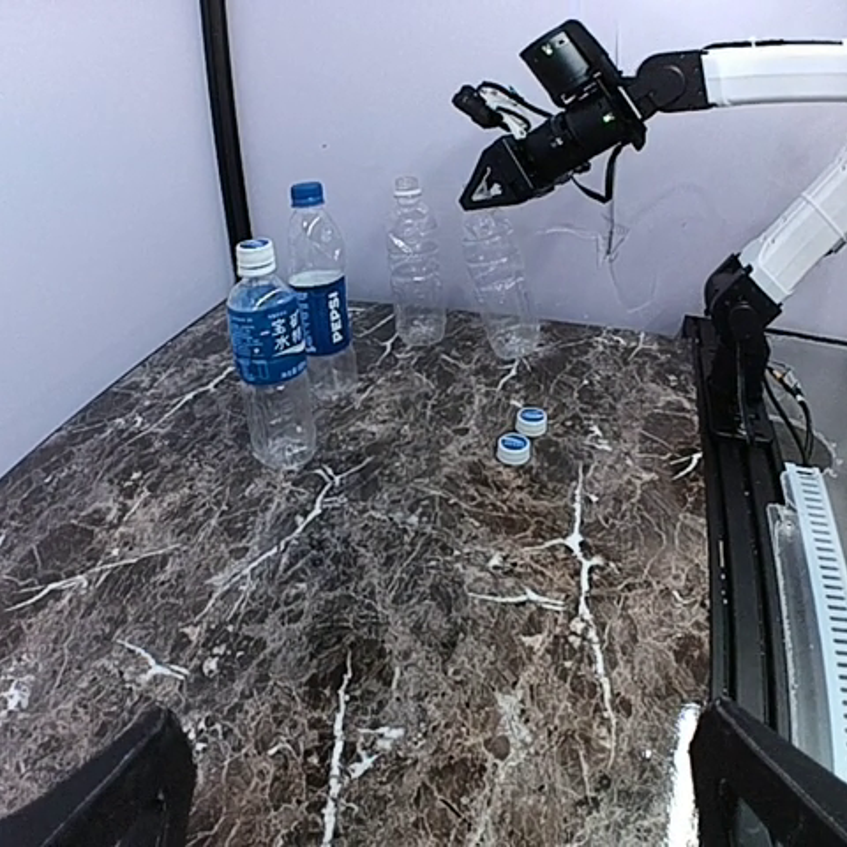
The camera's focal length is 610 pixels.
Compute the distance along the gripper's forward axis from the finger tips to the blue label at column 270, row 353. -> 40.2 centimeters.
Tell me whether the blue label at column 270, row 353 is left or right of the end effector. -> Left.
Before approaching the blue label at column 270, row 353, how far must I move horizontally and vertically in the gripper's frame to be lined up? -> 13.5 centimeters left, then 5.5 centimeters down.
